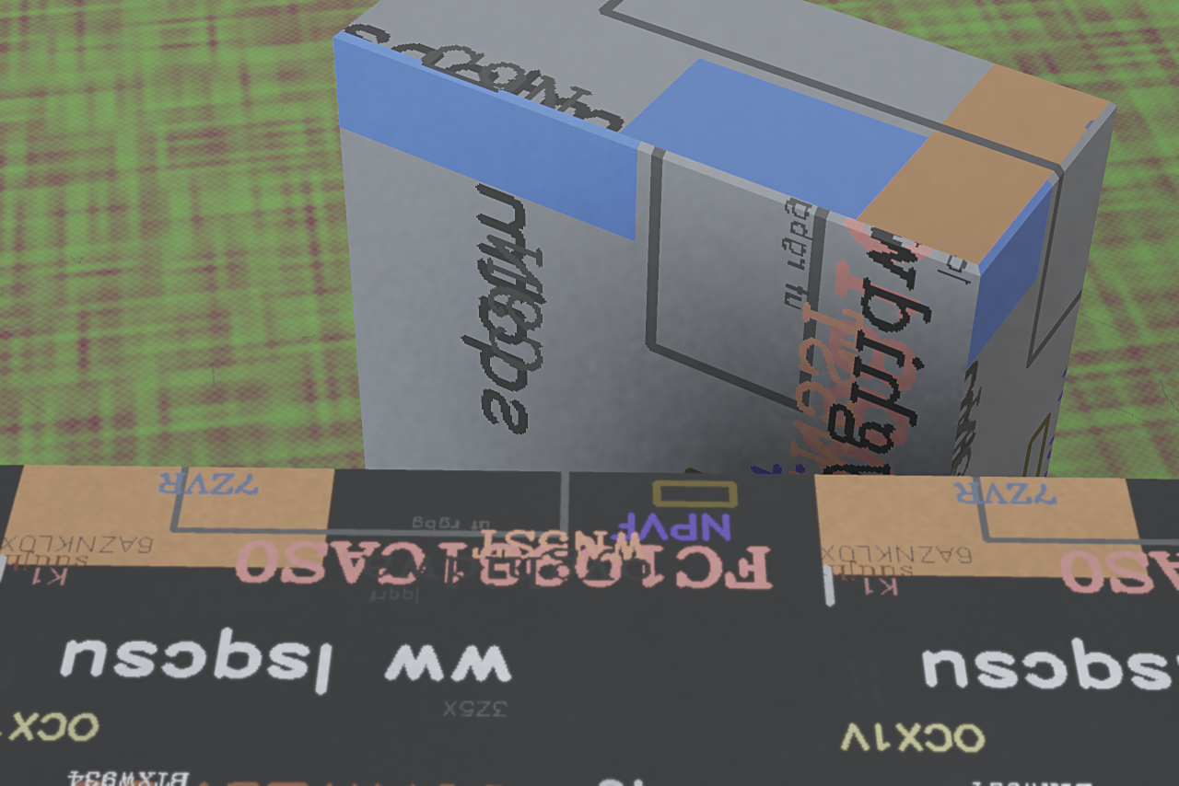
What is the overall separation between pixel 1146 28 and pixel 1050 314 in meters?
0.35

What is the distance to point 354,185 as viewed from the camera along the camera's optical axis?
0.32 metres

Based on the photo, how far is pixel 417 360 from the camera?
0.34 metres

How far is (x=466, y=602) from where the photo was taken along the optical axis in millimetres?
185

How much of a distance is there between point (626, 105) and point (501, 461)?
66 mm

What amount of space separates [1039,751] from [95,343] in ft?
1.28

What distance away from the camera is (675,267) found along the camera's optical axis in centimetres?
29.6

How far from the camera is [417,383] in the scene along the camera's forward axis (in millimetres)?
338

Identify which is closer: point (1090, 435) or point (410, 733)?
point (410, 733)

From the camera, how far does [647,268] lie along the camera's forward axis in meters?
0.30

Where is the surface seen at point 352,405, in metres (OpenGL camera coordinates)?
(-0.052, -0.003, -0.518)

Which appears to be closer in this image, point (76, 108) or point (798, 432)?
point (798, 432)

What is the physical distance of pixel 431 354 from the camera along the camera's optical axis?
0.33 metres

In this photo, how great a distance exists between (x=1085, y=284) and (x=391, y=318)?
0.26 m

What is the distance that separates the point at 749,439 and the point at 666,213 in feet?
0.11

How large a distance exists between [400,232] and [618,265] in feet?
0.12

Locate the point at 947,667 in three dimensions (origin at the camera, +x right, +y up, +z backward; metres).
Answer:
(0.027, -0.021, -0.180)

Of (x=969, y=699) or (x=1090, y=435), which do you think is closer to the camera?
(x=969, y=699)

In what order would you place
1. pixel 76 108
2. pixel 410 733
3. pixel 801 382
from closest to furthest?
1. pixel 410 733
2. pixel 801 382
3. pixel 76 108

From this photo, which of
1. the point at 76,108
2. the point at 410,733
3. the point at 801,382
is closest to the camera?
the point at 410,733

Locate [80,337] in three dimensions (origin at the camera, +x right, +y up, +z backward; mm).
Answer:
(-116, 13, -535)

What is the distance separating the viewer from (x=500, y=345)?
323 millimetres

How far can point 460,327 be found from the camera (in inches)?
12.82
